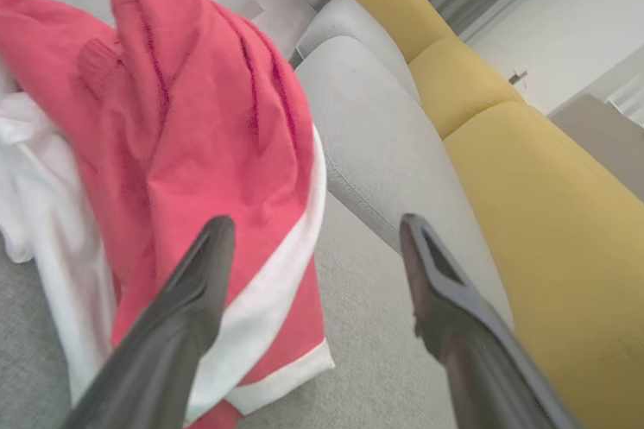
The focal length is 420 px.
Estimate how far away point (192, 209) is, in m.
0.156
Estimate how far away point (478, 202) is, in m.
1.229
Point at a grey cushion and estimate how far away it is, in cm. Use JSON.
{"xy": [393, 177], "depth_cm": 70.8}
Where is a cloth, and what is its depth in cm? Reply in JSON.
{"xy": [166, 91], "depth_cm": 16.1}
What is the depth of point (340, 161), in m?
0.637
